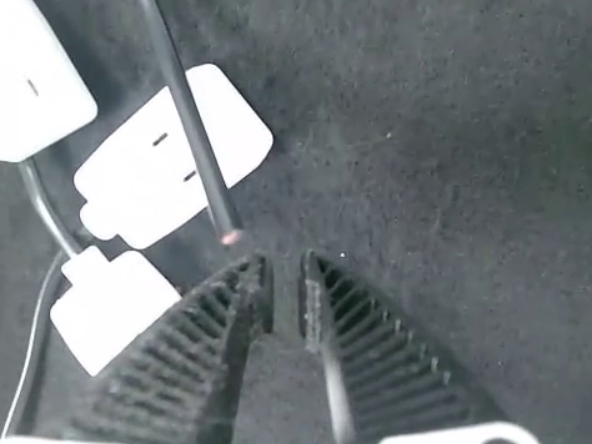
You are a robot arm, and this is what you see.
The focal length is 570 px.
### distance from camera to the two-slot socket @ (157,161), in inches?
About 5.8 inches from the camera.

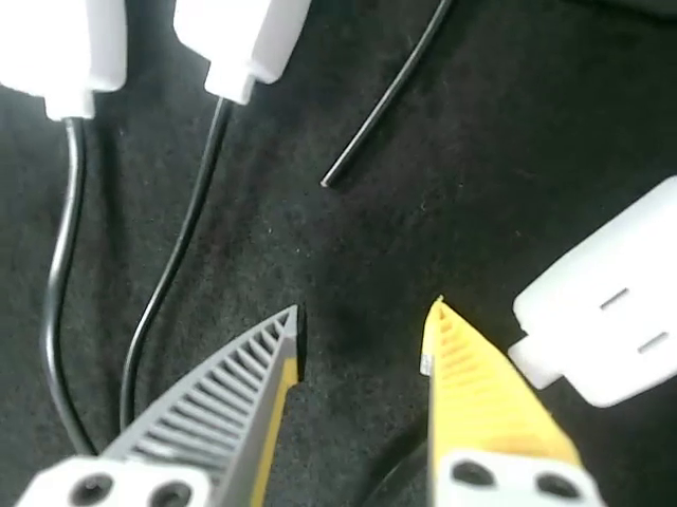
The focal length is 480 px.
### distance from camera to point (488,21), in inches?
About 4.6 inches from the camera.

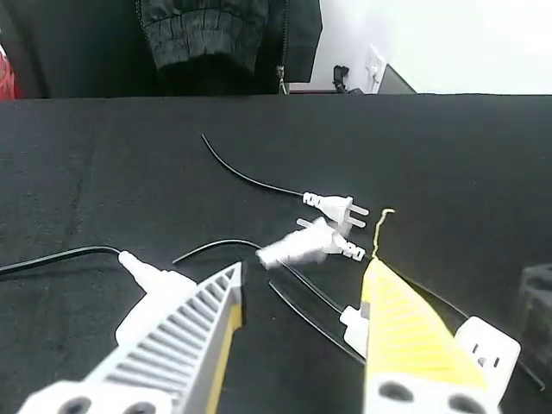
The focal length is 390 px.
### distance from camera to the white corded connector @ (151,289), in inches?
About 9.1 inches from the camera.

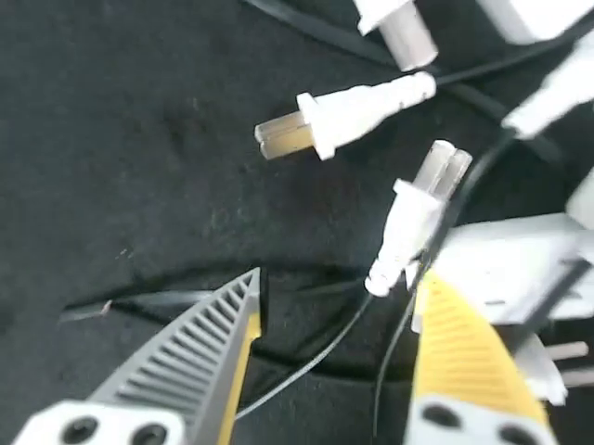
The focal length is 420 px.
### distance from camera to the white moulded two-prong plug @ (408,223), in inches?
About 5.2 inches from the camera.

